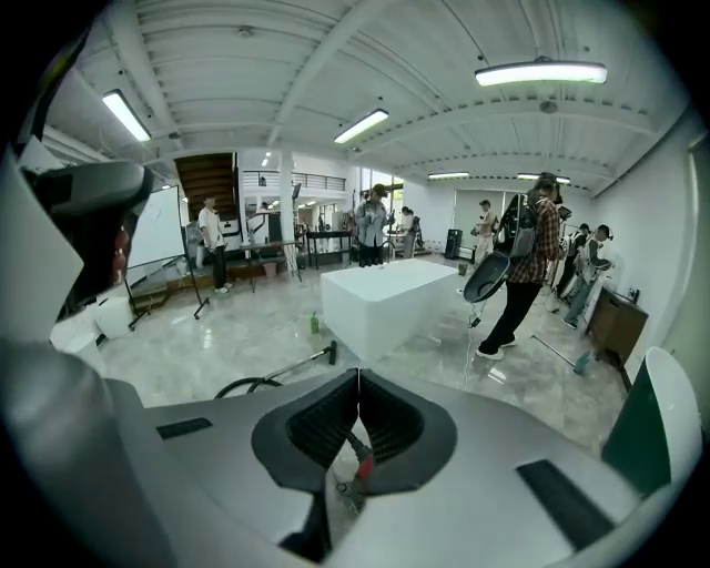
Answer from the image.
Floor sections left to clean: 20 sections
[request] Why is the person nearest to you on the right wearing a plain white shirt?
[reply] That person is actually wearing a plaid shirt, not a plain white one.
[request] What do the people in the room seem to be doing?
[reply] Several people seem to be working around the room with equipment, possibly cleaning it or collecting data.
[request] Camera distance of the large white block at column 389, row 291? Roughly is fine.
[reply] 4 ft
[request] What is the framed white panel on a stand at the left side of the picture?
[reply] A whiteboard
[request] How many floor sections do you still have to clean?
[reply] You have 20 sections left to clean.
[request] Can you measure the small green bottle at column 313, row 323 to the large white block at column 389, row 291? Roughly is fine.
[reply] 3 ft
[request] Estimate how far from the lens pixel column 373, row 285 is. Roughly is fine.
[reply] 4 ft
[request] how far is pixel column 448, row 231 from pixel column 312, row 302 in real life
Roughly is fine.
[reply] 17 ft
